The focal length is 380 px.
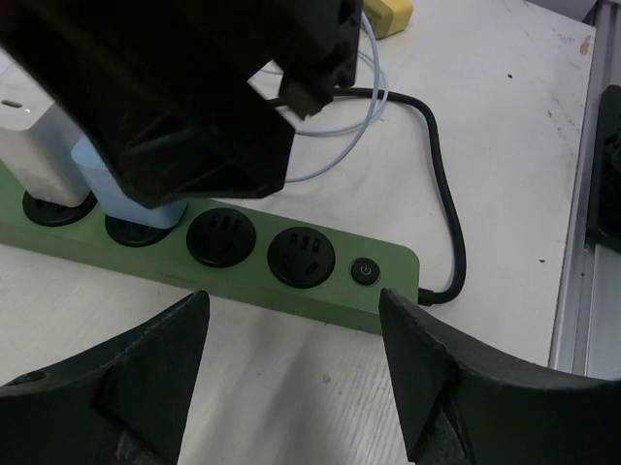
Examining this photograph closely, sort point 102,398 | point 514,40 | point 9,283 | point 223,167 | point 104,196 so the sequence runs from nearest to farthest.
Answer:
point 102,398 < point 223,167 < point 104,196 < point 9,283 < point 514,40

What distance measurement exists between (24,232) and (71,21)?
17.7cm

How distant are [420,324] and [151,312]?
15.8cm

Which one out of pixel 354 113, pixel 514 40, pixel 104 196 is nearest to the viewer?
pixel 104 196

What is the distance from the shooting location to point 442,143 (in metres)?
0.308

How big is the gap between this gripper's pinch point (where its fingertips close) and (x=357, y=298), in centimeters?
5.8

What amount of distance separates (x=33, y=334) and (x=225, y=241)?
0.359ft

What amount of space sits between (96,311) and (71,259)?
35 mm

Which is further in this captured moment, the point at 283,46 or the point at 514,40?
the point at 514,40

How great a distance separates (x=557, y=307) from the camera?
243 mm

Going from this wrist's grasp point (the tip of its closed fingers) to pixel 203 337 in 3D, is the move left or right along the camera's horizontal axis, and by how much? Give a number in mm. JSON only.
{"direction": "left", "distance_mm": 34}

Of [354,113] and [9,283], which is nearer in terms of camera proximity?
[9,283]

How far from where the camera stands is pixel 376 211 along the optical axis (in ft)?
0.864

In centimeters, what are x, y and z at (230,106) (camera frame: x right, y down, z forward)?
(-1.9, -2.9, 8.5)

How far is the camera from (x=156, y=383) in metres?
0.095

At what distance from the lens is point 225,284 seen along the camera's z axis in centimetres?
20.0

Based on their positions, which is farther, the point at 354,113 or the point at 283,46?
the point at 354,113

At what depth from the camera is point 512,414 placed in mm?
56

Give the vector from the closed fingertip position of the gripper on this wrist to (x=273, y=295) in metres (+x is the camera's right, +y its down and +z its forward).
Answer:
(-0.015, 0.008, 0.053)

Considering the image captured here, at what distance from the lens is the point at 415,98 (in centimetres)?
31.7

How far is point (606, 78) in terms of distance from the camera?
0.387m

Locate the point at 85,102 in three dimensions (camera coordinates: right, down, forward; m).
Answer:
(-0.060, -0.035, 0.097)

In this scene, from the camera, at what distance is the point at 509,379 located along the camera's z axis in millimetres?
66

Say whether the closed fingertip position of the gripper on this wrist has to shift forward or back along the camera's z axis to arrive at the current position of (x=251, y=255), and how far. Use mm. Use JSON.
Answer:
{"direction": "forward", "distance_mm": 54}

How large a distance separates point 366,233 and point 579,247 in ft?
0.519

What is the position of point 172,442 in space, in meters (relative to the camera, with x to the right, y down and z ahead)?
(-0.041, 0.059, 0.106)

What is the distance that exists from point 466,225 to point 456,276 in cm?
4.9
